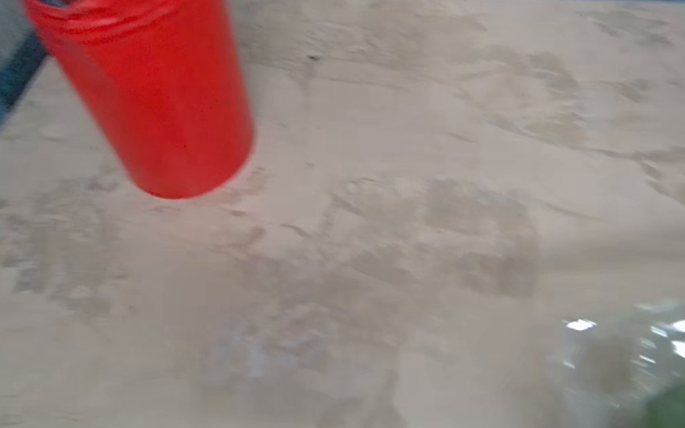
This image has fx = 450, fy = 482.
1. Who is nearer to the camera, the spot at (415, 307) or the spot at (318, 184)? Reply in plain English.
The spot at (415, 307) is nearer the lens.
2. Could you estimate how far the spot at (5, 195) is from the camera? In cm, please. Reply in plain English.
32.2 centimeters.
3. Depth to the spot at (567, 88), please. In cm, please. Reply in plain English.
Estimated at 37.5 centimeters.
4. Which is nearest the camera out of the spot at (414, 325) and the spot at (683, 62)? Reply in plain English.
That would be the spot at (414, 325).
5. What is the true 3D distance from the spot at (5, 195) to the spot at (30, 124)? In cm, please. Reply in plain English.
Roughly 6.9 centimeters in a straight line.
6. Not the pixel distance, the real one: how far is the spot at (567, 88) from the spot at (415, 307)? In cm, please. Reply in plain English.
That's roughly 22.4 centimeters.
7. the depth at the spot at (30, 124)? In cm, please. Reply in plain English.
Roughly 36.0 centimeters.
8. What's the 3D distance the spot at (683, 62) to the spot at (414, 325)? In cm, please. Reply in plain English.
Approximately 32.1 centimeters.
